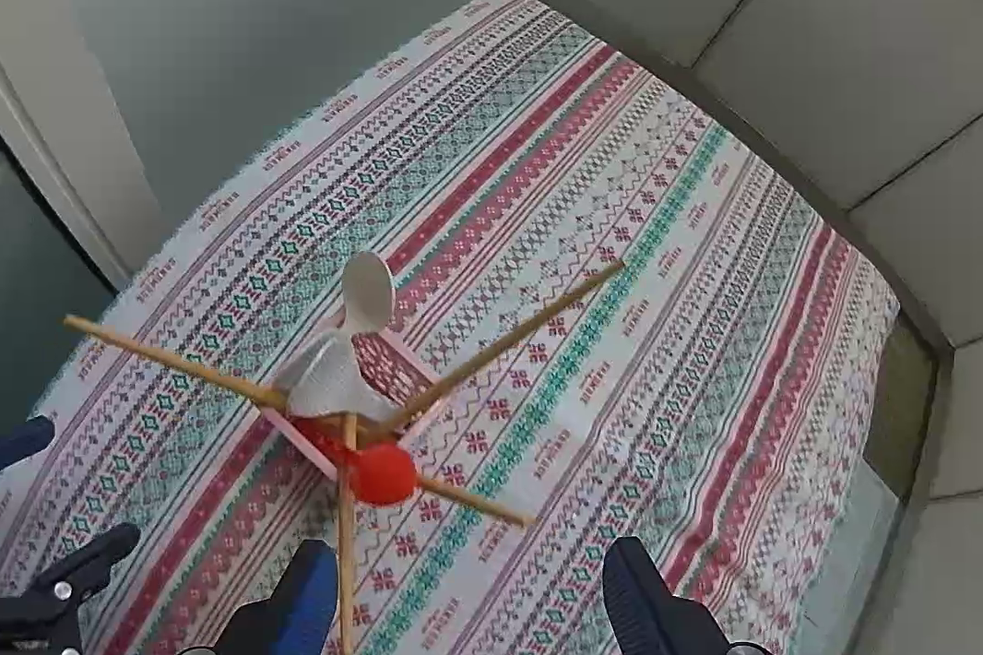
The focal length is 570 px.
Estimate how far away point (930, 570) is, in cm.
68.9
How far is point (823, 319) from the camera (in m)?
0.501
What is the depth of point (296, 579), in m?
0.105
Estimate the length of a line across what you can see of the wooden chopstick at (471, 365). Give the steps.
True size ≈ 19.0 cm
Edges: (373, 435), (619, 260)
Apparent size = √((619 − 373)² + (435 − 260)²) = 302 px
